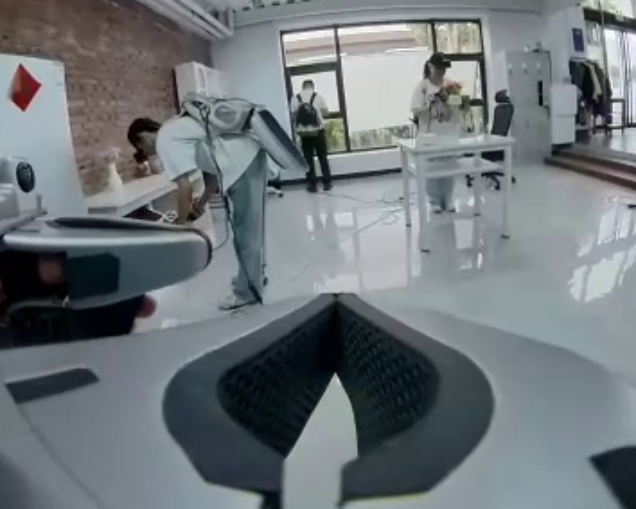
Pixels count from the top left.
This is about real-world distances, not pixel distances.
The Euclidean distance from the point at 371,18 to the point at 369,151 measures 2.24 metres.
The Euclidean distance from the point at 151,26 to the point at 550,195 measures 4.83 metres.
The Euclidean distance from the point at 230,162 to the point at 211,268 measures 1.14 metres.
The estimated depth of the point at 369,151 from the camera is 4.22 metres.
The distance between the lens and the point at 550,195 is 2.38 metres.
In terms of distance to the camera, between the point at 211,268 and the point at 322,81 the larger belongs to the point at 322,81.
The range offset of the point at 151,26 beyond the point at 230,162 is 0.66 metres.
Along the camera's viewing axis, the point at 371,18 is 3.12 metres out.
